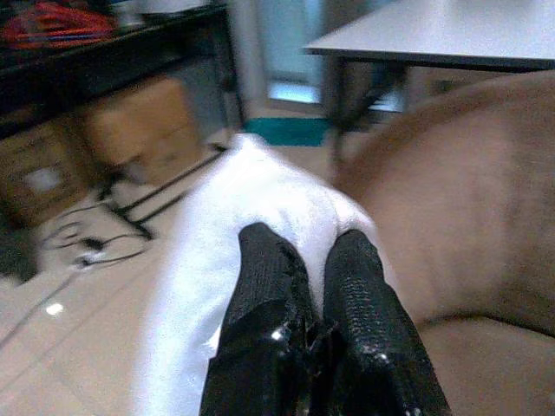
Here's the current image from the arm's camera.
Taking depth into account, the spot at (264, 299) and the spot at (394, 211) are 432 mm apart.
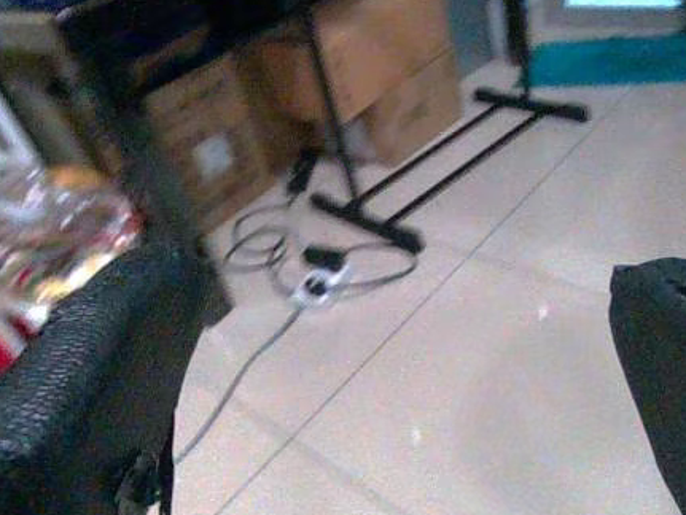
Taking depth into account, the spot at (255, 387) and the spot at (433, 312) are 363 mm apart.
